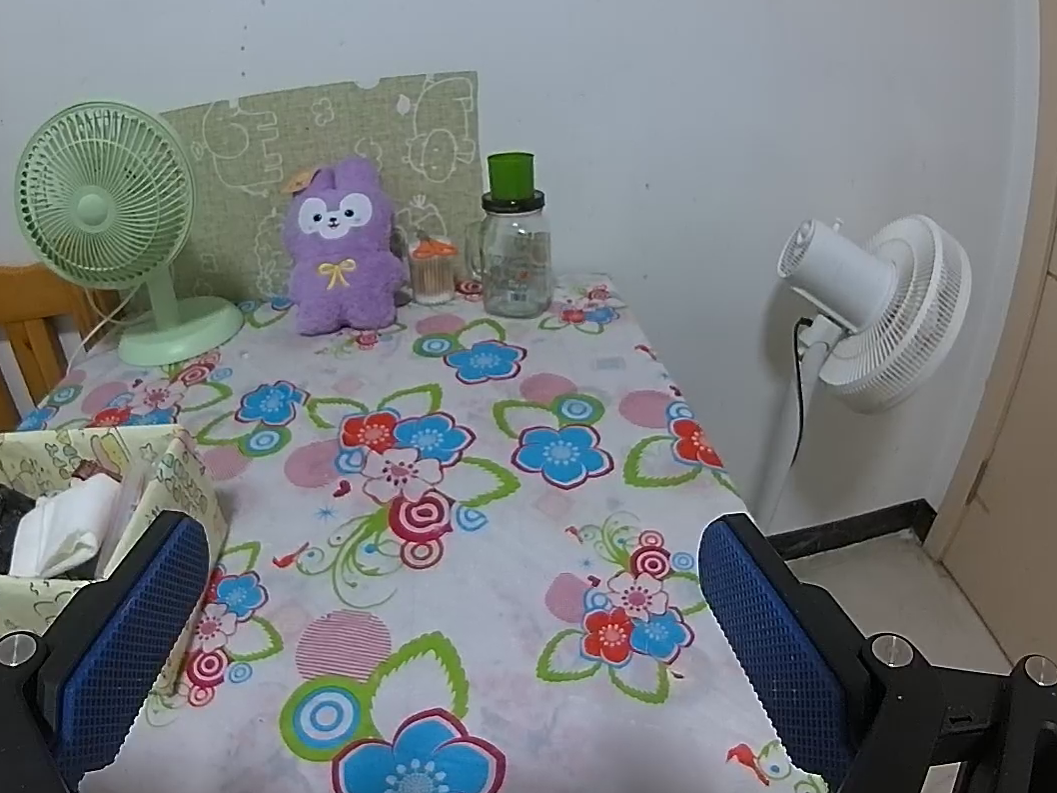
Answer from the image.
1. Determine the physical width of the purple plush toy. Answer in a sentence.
The span of the purple plush toy from edge to edge is 0.121 metres.
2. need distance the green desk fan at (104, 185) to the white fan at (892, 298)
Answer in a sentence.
Measured point to point, the green desk fan at (104, 185) and the white fan at (892, 298) are 0.950 metres apart.
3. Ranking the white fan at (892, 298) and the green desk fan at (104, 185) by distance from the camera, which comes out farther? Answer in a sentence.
Given the white fan at (892, 298) and the green desk fan at (104, 185), the farther one from the lens is the white fan.
